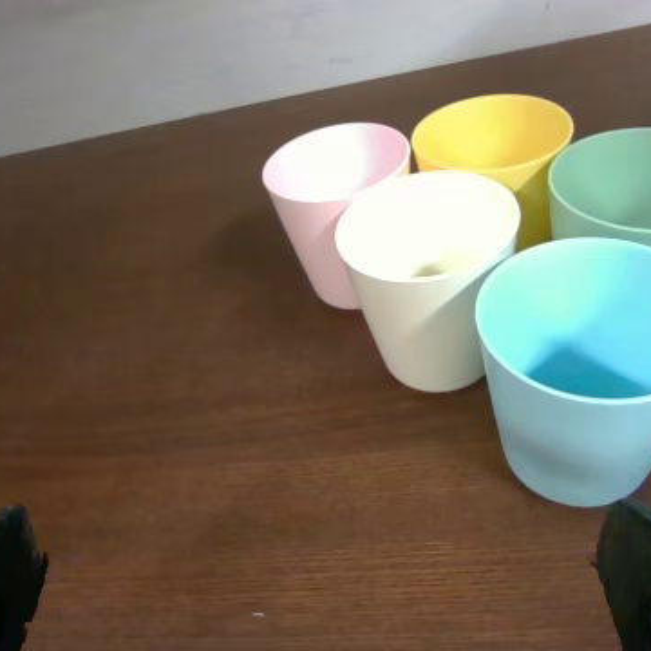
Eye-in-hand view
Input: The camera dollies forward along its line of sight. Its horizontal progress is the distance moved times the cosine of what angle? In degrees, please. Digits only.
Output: 43
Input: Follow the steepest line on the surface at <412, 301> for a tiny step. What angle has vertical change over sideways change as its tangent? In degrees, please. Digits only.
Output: 86
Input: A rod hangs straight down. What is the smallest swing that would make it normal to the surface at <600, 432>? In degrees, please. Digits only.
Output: 82
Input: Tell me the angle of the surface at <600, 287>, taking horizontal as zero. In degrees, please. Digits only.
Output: 83
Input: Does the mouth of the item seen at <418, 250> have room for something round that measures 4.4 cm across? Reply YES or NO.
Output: YES
